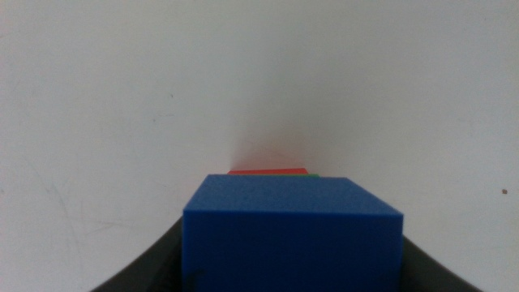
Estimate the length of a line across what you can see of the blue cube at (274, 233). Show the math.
Physical size ≈ 5.4 cm
Opposite edges: (182, 233), (401, 233)
Size in the image = 401 − 182 = 219 px
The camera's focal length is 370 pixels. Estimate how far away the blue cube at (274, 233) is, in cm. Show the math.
Distance = focal length × physical size / size in the image = 370 × 5.4 / 219 = 9.1 cm
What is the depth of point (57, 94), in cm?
23.8
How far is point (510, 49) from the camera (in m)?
0.234
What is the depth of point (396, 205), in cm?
23.5
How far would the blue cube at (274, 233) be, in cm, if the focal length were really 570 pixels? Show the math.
Distance = focal length × physical size / size in the image = 570 × 5.4 / 219 = 14.1 cm
